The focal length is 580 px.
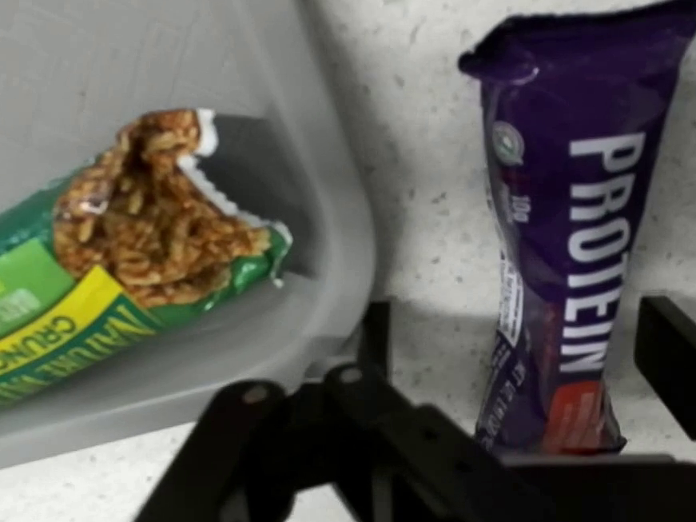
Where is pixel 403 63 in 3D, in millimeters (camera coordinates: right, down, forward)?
(13, -44, 130)

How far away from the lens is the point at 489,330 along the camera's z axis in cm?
17.0

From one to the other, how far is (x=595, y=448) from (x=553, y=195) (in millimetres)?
74

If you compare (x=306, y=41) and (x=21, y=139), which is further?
(x=21, y=139)

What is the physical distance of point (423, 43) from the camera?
5.01 inches

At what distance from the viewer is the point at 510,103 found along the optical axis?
0.364ft

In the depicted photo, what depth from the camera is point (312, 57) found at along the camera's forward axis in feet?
0.38

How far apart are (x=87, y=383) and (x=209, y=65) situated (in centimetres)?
9.6

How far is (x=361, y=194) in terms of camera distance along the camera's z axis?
13.1 cm

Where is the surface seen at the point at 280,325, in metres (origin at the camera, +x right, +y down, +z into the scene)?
(-0.018, 0.017, 0.160)

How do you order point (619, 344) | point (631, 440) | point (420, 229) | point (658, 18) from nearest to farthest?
1. point (658, 18)
2. point (420, 229)
3. point (619, 344)
4. point (631, 440)

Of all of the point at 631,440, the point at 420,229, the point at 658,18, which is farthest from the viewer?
the point at 631,440

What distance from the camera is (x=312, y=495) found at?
0.21 meters

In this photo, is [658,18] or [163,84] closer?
[658,18]

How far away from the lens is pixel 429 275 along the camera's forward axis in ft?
0.53

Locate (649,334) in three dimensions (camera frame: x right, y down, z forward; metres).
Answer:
(0.080, 0.020, 0.148)

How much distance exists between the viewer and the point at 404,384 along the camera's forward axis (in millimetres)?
182

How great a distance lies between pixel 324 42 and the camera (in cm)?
12.8

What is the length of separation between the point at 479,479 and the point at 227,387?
56 millimetres

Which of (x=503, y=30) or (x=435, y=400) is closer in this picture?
(x=503, y=30)

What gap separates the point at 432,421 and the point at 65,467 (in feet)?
0.53

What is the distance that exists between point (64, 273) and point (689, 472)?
124mm

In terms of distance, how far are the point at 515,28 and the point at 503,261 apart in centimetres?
6.2
